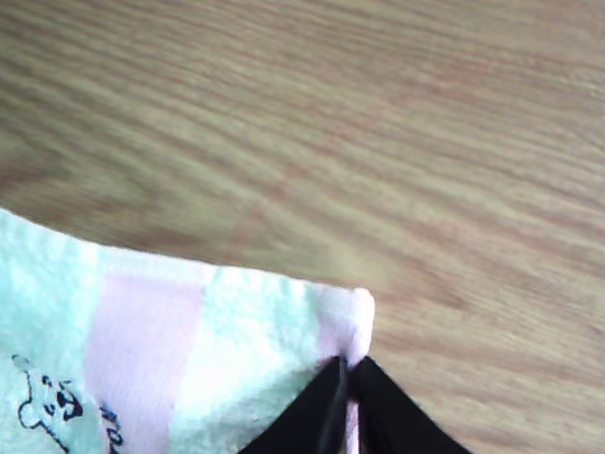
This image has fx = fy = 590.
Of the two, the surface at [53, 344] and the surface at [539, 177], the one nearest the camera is the surface at [539, 177].
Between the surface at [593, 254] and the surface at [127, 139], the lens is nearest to the surface at [593, 254].
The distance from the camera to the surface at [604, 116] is 11.3 cm.
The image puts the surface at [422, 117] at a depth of 12.4 cm.
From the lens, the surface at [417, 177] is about 12.5 cm away.
